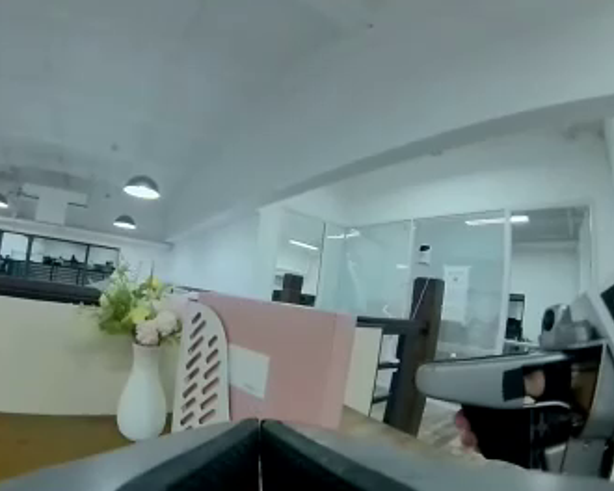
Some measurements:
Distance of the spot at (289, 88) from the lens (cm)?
~312.7 centimetres
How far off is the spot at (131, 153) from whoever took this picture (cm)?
~424.0 centimetres
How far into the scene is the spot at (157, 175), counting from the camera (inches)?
~196.8 inches
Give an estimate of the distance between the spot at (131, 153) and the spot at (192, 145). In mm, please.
~1177 millimetres
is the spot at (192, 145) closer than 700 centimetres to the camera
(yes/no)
Yes
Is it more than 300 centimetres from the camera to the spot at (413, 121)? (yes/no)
No
